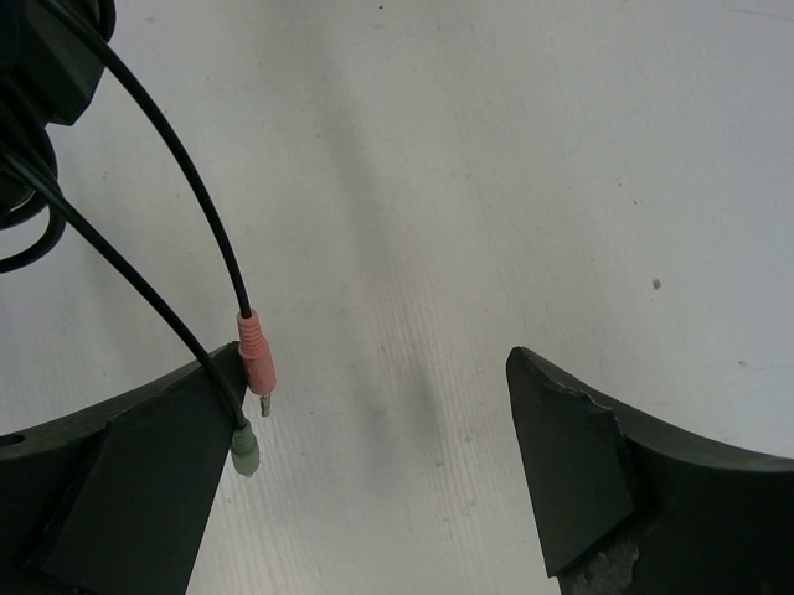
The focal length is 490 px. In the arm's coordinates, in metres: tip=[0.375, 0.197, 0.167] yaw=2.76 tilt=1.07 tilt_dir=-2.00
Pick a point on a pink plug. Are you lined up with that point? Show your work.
Pink plug: at (254, 350)
Going straight down, the gripper lands at: (366, 376)
Error right in the image ≈ -0.035 m
Error up in the image ≈ 0.001 m
Image right, in the arm's axes = (cos(yaw), sin(yaw)) = (cos(2.76), sin(2.76)) = (-0.928, 0.372)
Image up, in the arm's axes = (-sin(yaw), cos(yaw)) = (-0.372, -0.928)
Move = error right × image right + error up × image up = -0.035 × (-0.928, 0.372) + 0.001 × (-0.372, -0.928) = (0.032, -0.014) m
Target = tip + move = (0.375, 0.197) + (0.032, -0.014) = (0.407, 0.183) m
Distance to move = √(0.032² + (-0.014)²) = 0.035 m
Lined up (within 0.02 m)? 0.035 ≥ 0.02, so no
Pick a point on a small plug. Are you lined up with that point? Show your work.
Small plug: at (243, 440)
Going straight down, the gripper lands at: (366, 376)
Error right in the image ≈ -0.039 m
Error up in the image ≈ -0.024 m
Image right, in the arm's axes = (cos(yaw), sin(yaw)) = (cos(2.76), sin(2.76)) = (-0.928, 0.372)
Image up, in the arm's axes = (-sin(yaw), cos(yaw)) = (-0.372, -0.928)
Move = error right × image right + error up × image up = -0.039 × (-0.928, 0.372) + (-0.024) × (-0.372, -0.928) = (0.045, 0.008) m
Target = tip + move = (0.375, 0.197) + (0.045, 0.008) = (0.420, 0.205) m
Distance to move = √(0.045² + 0.008²) = 0.046 m
Lined up (within 0.02 m)? 0.046 ≥ 0.02, so no
